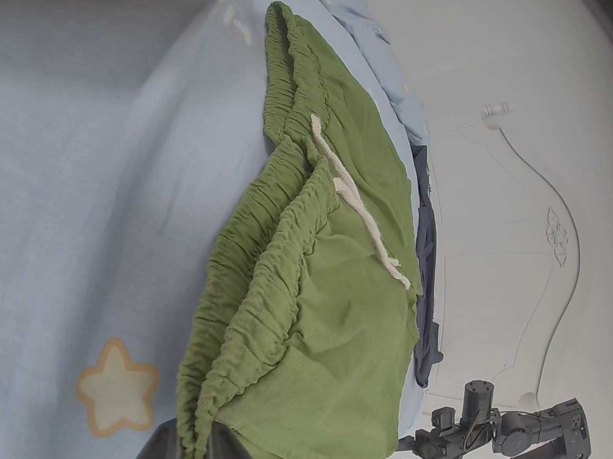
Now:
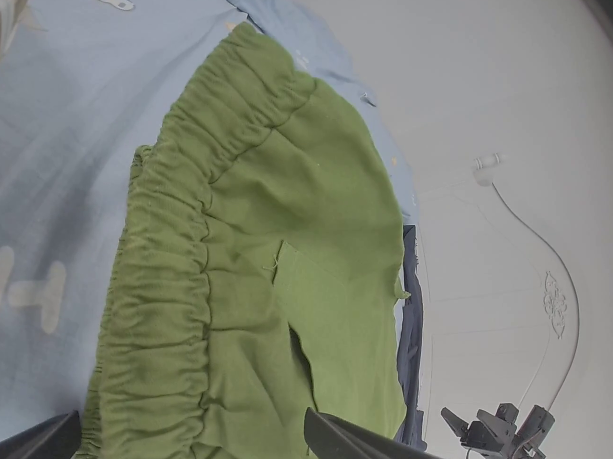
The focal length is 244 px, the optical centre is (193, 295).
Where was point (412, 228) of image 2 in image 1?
[423, 148]
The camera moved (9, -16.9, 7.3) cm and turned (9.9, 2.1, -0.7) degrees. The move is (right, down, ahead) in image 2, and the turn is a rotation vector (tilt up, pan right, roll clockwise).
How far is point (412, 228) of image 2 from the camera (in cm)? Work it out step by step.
In image 1: (423, 148)
Lens distortion: too large to triangulate
Estimated depth ~ 53.1 cm
